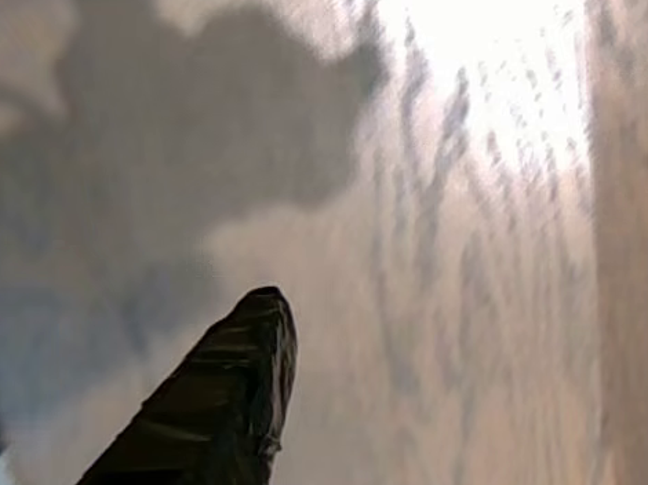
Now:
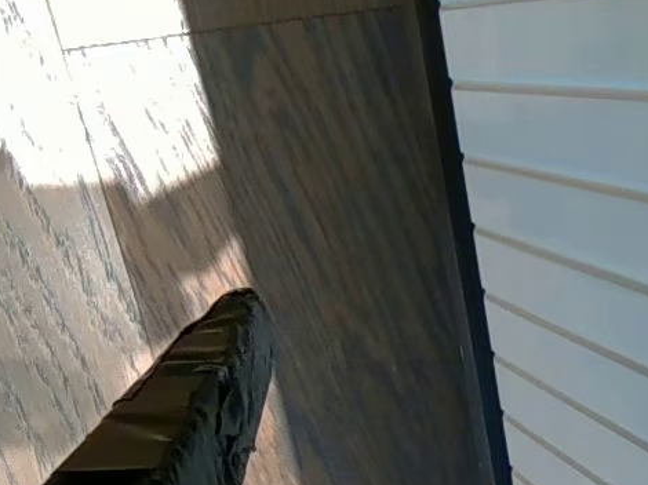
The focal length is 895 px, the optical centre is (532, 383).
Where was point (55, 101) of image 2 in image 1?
out of view
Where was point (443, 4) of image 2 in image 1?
out of view
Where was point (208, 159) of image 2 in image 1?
out of view
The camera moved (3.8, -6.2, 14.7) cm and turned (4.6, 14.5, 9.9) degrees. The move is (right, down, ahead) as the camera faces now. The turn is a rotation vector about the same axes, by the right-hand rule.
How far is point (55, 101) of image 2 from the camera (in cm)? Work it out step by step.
In image 1: out of view, so can't triangulate
Depth by eye ~ 30.2 cm
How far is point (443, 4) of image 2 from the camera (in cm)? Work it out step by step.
In image 1: out of view, so can't triangulate
Depth by eye ~ 24.0 cm
